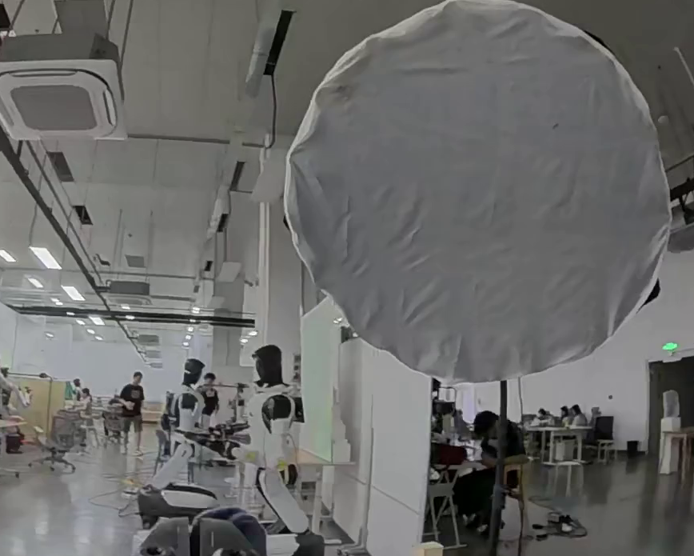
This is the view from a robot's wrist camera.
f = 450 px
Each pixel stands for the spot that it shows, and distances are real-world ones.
Can you measure the spot at pixel 187,118 to the spot at pixel 261,313?
About 2.99 meters apart.

Where along the depth axis is the spot at pixel 30,124, counting from the camera?
The camera is 2.83 meters from the spot at pixel 30,124.

Range to the spot at pixel 187,118?
Estimated at 6.00 meters.

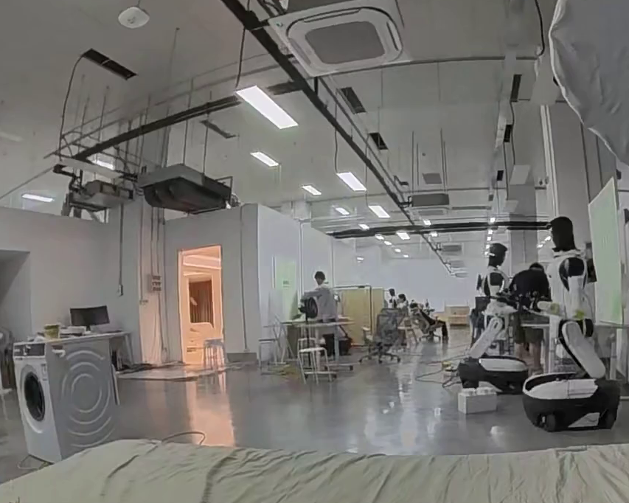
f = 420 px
Can you measure the spot at pixel 124,184 to the spot at pixel 212,96?
About 2.43 meters apart.

Where along the depth axis is the spot at pixel 264,482, counting from the camera?
The camera is 0.93 meters from the spot at pixel 264,482.

Range to the spot at pixel 124,184?
Estimated at 8.08 meters.

